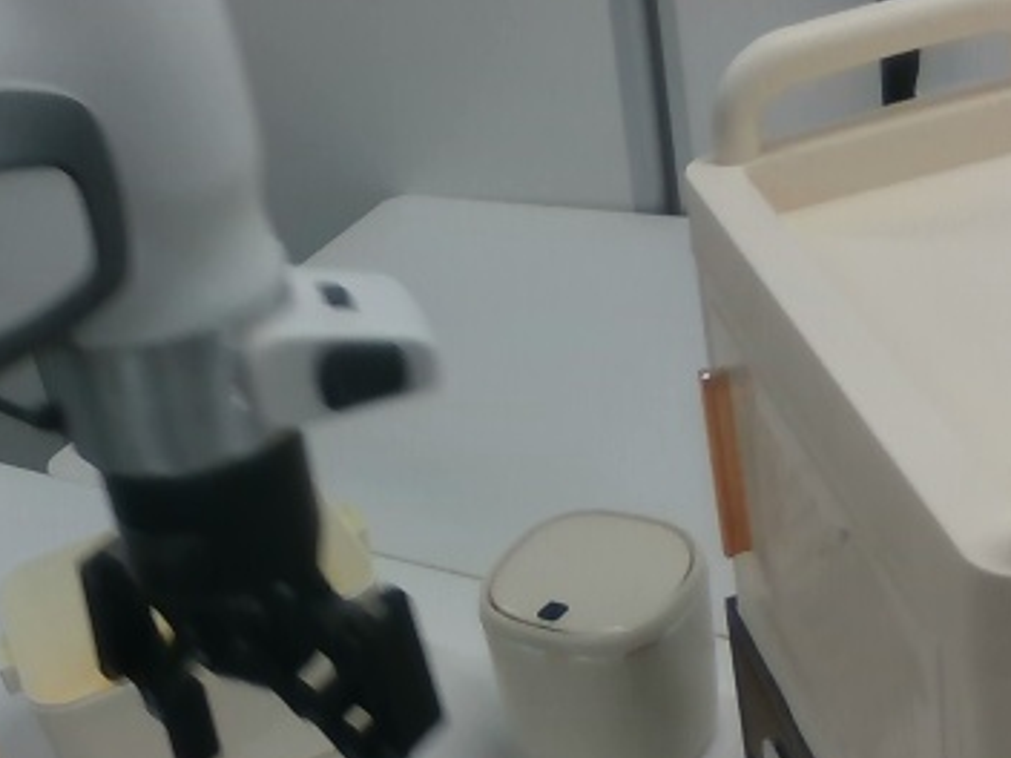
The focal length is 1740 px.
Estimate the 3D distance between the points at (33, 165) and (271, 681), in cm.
22.3
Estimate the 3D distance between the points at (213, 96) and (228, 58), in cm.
1.4
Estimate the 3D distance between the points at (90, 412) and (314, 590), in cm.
10.7
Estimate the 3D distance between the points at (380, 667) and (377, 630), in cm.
1.3
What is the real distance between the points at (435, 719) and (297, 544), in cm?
8.4
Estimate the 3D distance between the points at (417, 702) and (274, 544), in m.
0.08
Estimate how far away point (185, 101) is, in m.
0.52
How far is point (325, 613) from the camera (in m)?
0.61
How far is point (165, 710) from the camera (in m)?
0.69
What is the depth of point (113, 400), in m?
0.56
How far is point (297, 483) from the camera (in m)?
0.60
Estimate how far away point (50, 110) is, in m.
0.50
